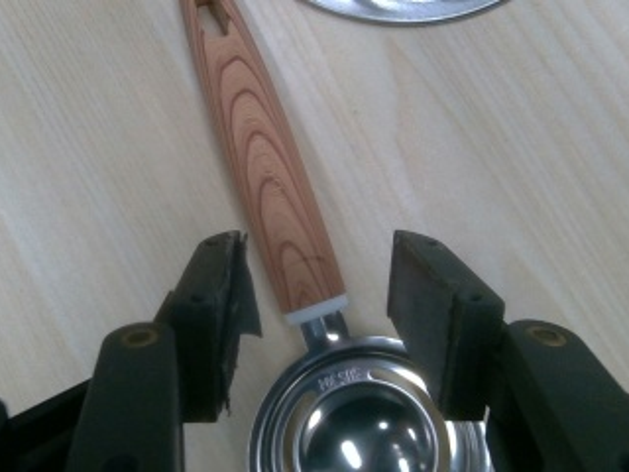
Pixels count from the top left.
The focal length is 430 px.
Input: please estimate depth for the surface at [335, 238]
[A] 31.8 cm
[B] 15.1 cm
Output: B
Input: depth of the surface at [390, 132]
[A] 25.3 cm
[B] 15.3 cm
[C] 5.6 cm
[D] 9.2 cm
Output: B
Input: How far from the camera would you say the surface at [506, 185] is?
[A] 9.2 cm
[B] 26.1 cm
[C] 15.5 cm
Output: C
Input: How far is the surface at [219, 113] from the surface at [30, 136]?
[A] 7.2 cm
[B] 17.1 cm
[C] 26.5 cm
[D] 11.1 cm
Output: A
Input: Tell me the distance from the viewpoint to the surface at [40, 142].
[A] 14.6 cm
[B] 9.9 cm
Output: A
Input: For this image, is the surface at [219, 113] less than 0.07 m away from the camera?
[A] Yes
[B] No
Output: B
